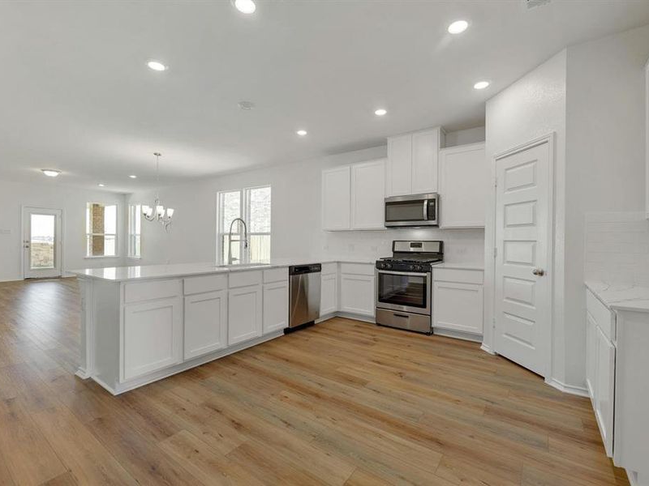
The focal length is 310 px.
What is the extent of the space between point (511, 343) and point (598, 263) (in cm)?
107

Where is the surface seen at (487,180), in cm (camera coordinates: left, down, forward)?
(-184, -71, 341)

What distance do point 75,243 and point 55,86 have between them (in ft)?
26.2

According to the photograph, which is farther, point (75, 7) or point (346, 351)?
point (346, 351)

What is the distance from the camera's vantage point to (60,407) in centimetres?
221

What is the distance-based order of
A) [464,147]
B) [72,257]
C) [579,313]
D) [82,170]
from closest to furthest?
1. [579,313]
2. [464,147]
3. [82,170]
4. [72,257]

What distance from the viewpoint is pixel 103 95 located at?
3.23 metres

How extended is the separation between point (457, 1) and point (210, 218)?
6.76 metres

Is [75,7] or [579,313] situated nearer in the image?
[75,7]

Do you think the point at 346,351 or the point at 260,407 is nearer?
the point at 260,407

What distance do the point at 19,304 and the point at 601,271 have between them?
26.4ft

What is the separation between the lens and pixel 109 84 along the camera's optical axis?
3.01m

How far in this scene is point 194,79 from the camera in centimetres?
291

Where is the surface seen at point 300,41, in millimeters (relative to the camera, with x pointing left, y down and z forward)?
(179, -1537, 2338)

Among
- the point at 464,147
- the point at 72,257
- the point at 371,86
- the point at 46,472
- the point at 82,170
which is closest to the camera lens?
the point at 46,472

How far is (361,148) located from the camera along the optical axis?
504cm

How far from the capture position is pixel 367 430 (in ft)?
6.37

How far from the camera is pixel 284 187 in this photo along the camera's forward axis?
6081mm

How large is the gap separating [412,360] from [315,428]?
4.62ft

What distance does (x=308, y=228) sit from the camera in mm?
5703

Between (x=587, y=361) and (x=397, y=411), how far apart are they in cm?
143

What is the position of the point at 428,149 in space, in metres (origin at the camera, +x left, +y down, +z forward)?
(-1.39, -1.24, 4.03)

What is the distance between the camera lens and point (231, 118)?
12.6 ft
